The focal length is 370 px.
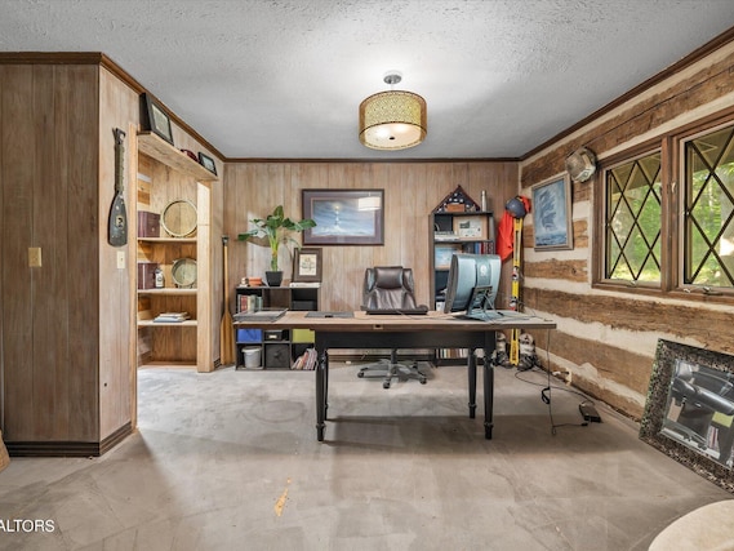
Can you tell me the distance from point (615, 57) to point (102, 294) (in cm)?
346

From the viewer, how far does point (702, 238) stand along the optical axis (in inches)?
94.9

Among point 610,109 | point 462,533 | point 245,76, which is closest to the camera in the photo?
point 462,533

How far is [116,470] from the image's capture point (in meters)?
1.99

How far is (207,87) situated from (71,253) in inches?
57.1

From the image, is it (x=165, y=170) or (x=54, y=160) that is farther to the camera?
(x=165, y=170)

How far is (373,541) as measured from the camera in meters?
1.53

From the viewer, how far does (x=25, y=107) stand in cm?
210

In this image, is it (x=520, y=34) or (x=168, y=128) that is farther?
(x=168, y=128)

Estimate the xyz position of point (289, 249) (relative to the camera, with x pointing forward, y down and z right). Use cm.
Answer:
(442, -31, -95)

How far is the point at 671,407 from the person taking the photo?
7.70 feet

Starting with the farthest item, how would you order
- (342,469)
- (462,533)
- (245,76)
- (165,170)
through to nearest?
(165,170) → (245,76) → (342,469) → (462,533)

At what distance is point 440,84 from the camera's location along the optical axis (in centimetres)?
262

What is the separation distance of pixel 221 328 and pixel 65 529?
2.72 meters

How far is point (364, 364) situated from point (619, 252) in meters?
2.67

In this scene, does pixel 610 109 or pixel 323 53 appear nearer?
pixel 323 53

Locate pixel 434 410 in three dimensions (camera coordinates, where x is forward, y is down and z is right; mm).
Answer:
(2916, 1063, 518)

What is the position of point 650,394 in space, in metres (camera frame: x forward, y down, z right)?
(2.47, 0.77, 1.83)

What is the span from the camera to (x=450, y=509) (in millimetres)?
1747

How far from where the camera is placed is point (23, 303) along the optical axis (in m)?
2.10

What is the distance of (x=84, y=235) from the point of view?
213 centimetres

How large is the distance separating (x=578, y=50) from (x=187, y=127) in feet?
10.2

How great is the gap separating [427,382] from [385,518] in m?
2.01
